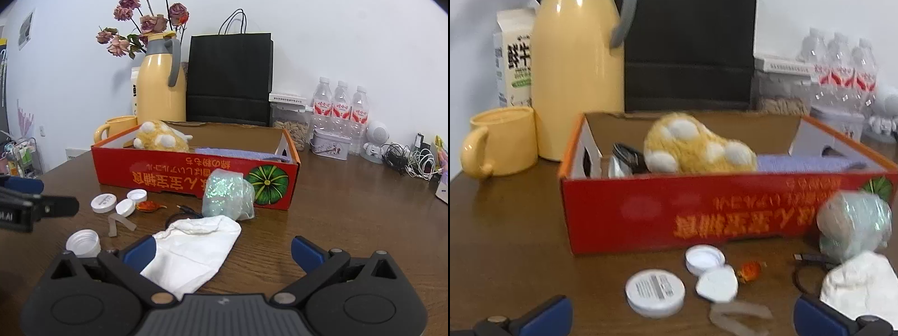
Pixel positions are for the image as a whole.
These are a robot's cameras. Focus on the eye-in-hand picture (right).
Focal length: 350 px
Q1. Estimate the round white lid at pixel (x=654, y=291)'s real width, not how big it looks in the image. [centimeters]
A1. 4.2 cm

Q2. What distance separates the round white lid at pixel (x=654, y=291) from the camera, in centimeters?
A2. I'd say 23.7 cm.

